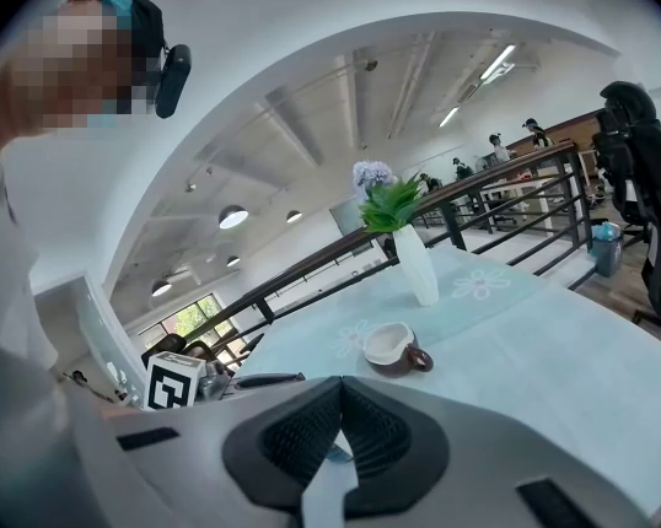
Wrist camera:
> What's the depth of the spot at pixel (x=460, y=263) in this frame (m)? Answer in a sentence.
The estimated depth of the spot at pixel (x=460, y=263) from the camera is 0.56 m.
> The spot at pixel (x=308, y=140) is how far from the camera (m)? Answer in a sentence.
In this image, the depth of the spot at pixel (x=308, y=140) is roughly 4.11 m.
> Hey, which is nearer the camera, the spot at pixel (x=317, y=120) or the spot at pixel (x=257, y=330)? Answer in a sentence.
Looking at the spot at pixel (x=317, y=120) and the spot at pixel (x=257, y=330), what sits nearer the lens is the spot at pixel (x=257, y=330).
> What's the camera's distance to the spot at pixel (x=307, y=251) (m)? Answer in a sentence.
The camera sees the spot at pixel (x=307, y=251) at a depth of 5.55 m.
